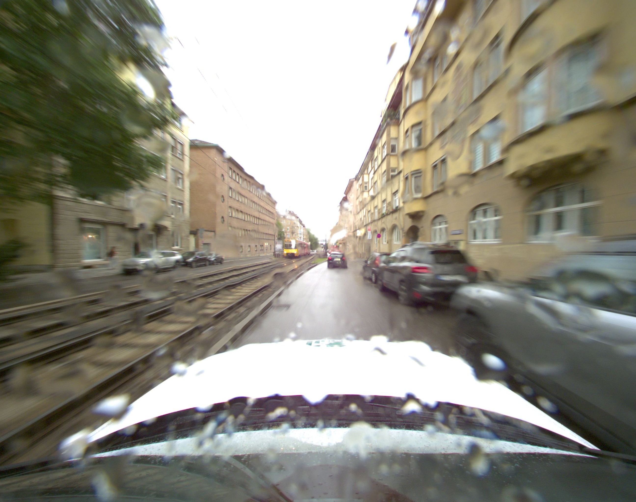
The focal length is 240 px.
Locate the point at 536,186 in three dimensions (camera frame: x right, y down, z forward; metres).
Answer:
(6.84, -1.98, 7.59)

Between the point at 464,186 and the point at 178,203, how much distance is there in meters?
27.7

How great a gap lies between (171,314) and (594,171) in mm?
11211

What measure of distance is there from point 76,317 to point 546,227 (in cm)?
1336

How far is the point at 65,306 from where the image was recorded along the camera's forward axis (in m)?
6.28

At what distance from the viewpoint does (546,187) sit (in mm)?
7361

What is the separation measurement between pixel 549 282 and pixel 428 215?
565 inches

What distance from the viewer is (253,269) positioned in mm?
20459

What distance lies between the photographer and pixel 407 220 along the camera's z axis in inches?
766

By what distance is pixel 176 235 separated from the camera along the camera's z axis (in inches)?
1061

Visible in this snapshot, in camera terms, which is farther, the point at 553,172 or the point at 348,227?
the point at 348,227

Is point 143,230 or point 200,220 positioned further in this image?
point 200,220

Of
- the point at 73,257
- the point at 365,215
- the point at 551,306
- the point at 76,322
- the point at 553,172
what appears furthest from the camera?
the point at 365,215

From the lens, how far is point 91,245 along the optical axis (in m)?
17.3

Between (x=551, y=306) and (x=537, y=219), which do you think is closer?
(x=551, y=306)

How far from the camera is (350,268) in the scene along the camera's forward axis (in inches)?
790

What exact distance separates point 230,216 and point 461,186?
3666 centimetres

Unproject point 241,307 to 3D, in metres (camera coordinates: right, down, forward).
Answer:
(-2.24, 1.59, 6.58)

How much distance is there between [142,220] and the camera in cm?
2002

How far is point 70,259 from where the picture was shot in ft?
49.8

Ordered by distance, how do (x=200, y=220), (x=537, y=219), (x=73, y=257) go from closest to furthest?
1. (x=537, y=219)
2. (x=73, y=257)
3. (x=200, y=220)

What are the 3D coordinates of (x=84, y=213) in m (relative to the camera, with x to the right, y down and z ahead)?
(-16.06, -2.43, 16.02)

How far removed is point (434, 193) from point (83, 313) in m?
16.4
